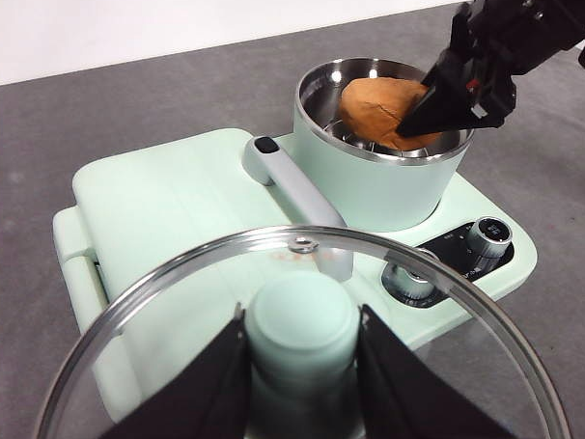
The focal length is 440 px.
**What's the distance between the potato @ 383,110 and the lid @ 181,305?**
I'd say 25.6 cm.

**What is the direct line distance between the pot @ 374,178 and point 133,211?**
The distance is about 18.9 cm.

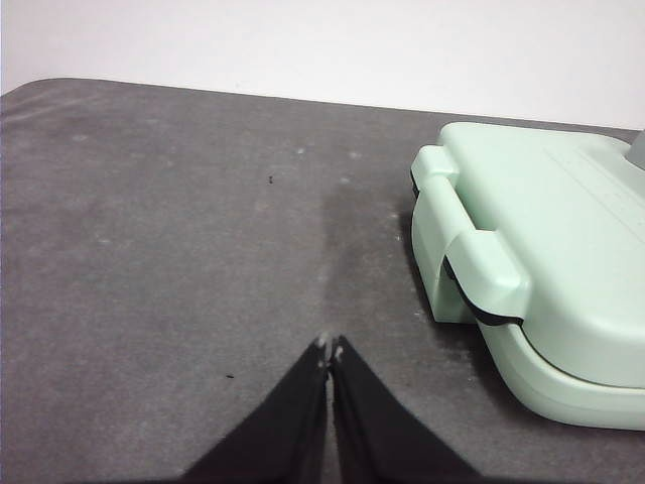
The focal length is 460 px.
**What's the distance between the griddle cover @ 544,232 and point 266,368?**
I'd say 16.9 cm.

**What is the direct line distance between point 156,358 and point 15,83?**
The distance is about 60.5 cm.

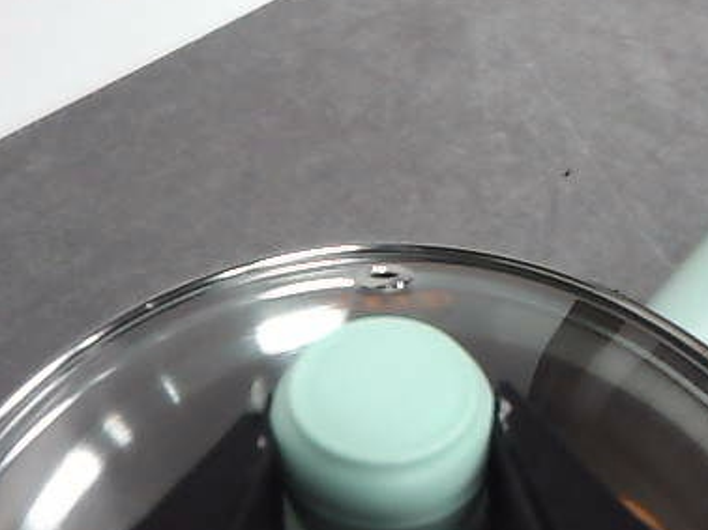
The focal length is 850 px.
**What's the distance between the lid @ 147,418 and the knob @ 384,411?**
I'd say 8.6 cm.

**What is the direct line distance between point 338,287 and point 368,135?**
The distance is about 30.1 cm.

